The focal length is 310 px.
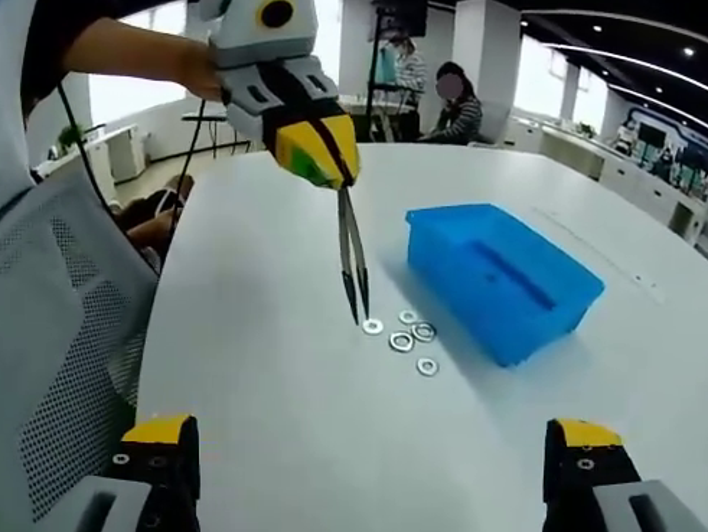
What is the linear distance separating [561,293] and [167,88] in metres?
4.85

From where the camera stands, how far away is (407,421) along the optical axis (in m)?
0.16

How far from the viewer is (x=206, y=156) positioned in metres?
3.55

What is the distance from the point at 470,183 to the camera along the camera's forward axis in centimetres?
54.4

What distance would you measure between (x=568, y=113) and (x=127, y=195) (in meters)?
7.04

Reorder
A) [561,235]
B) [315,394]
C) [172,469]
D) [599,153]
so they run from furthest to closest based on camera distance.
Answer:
[599,153], [561,235], [315,394], [172,469]

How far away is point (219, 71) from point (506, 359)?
0.29m

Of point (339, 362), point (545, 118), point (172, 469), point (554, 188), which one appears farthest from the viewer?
point (545, 118)

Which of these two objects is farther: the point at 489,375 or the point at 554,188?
the point at 554,188

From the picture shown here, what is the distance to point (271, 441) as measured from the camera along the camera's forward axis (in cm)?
15.0

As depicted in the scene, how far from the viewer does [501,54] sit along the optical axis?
3.18 metres

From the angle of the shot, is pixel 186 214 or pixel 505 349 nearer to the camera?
pixel 505 349

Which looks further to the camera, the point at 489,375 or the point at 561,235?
the point at 561,235

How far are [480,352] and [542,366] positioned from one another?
0.178ft

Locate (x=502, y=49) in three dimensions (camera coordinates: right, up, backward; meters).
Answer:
(2.018, 3.150, -3.147)

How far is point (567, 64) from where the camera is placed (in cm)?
368.3

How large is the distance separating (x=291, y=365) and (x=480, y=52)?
4.52 meters

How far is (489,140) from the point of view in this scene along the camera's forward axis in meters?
2.10

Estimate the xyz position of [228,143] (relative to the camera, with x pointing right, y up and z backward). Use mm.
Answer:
(-1736, 1695, -3706)

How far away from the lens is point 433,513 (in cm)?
11.4

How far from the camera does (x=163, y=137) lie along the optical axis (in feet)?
11.52

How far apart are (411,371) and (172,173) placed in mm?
3895

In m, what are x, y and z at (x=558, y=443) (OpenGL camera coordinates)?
(0.069, -0.060, -0.073)
